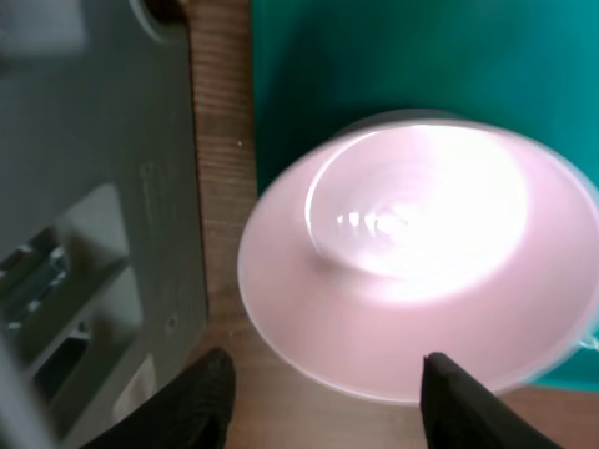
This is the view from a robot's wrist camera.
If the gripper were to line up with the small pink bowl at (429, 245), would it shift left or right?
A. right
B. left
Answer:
A
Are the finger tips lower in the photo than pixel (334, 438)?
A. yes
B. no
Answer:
B
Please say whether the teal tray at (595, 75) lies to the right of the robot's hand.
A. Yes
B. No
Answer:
A
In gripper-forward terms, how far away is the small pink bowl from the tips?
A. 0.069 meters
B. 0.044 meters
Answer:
A
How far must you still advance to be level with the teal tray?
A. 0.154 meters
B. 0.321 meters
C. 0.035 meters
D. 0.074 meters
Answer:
D
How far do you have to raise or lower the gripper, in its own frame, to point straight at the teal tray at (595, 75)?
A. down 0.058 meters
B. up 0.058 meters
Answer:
B
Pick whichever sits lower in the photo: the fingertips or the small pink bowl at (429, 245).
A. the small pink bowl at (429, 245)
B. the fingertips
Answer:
B
